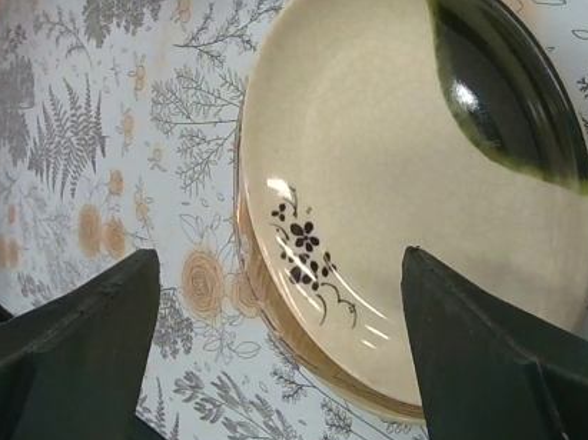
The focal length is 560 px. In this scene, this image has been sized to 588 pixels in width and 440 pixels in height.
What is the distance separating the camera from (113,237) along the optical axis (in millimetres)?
397

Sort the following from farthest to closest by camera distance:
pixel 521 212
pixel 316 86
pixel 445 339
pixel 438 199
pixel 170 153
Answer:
1. pixel 170 153
2. pixel 316 86
3. pixel 438 199
4. pixel 521 212
5. pixel 445 339

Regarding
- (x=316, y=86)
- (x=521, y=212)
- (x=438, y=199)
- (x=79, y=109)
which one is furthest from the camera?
(x=79, y=109)

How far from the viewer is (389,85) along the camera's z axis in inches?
7.53

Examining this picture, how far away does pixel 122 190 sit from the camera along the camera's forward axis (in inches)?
15.18

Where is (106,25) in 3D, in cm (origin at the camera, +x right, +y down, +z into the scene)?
(-13.4, -14.0, 39.1)

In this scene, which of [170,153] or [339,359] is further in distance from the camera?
[170,153]

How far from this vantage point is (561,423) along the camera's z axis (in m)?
0.065

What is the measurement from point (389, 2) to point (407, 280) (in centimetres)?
9.0

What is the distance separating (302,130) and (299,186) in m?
0.025

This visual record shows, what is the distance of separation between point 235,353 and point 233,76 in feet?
0.486

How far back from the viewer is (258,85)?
0.228m

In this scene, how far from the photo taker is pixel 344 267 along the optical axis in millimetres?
232

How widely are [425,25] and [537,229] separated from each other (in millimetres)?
70

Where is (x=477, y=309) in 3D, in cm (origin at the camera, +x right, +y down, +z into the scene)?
(3.2, 1.6, 10.0)

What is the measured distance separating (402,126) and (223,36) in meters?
0.146

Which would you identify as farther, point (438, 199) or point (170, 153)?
point (170, 153)

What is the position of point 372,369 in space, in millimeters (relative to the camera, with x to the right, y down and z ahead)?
(30, 56, 215)

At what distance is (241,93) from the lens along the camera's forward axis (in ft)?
0.950

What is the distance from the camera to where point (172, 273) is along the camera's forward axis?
13.62 inches

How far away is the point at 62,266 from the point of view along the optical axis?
466 mm

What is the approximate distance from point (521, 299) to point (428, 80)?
7.3cm

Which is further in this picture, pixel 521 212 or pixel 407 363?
pixel 407 363
